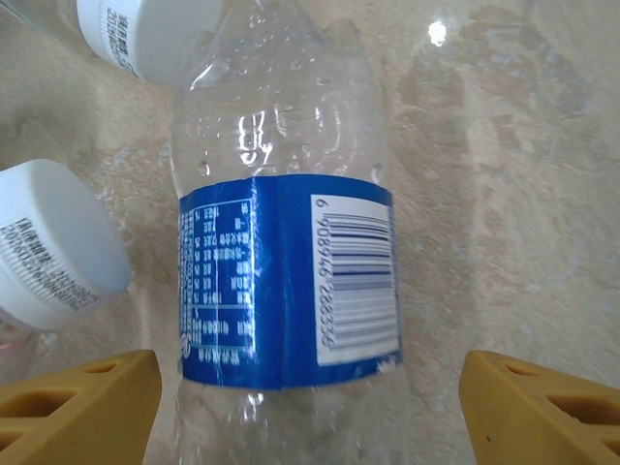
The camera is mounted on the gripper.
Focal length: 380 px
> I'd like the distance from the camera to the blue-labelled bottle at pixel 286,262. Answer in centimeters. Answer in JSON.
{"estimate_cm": 7.3}
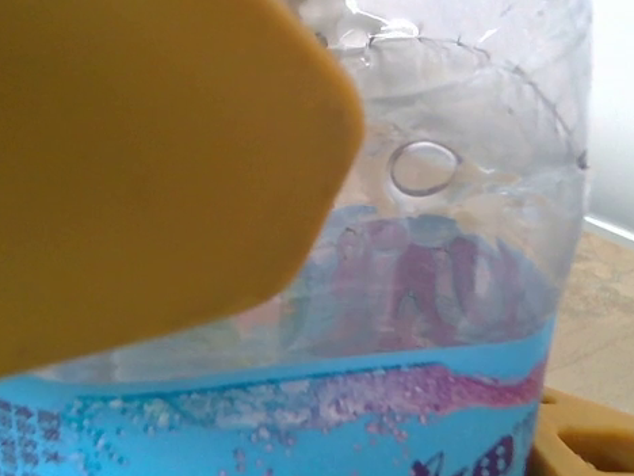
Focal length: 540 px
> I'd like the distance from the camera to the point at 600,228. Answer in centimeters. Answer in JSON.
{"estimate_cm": 57.9}
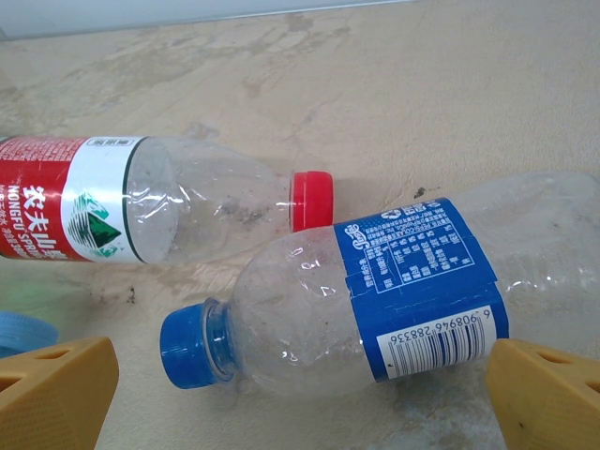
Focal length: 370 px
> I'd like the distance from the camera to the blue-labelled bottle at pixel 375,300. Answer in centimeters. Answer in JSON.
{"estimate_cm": 11.1}
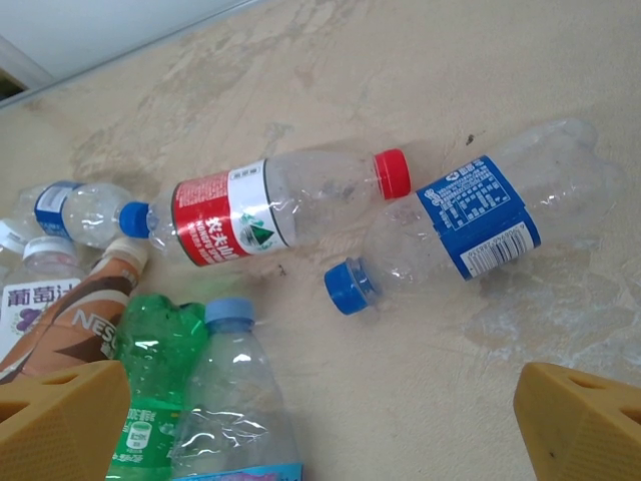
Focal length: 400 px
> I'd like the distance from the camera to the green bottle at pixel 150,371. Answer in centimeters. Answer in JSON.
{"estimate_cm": 23.9}
